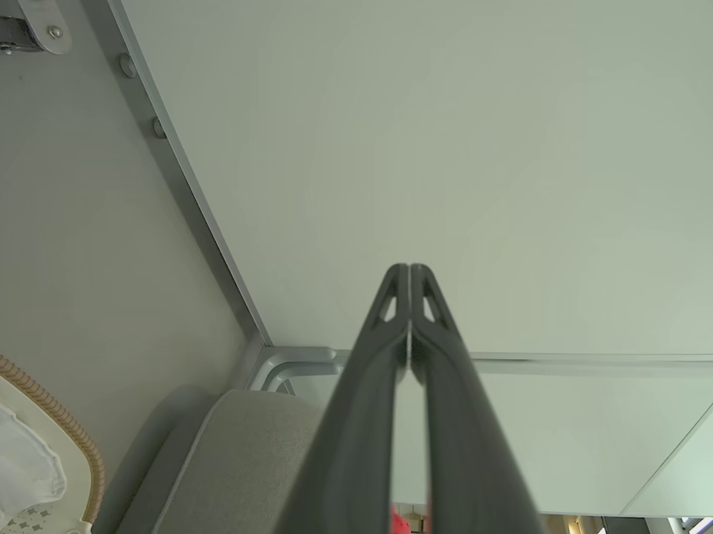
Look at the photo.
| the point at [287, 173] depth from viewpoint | 616 mm. |
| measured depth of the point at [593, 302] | 655 mm. |
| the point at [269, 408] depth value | 681 mm. |
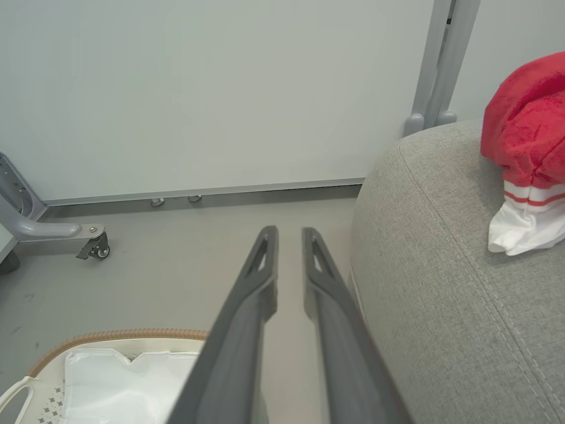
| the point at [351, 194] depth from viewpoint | 795 mm. |
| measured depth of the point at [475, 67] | 546 mm. |
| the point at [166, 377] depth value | 412 mm. |
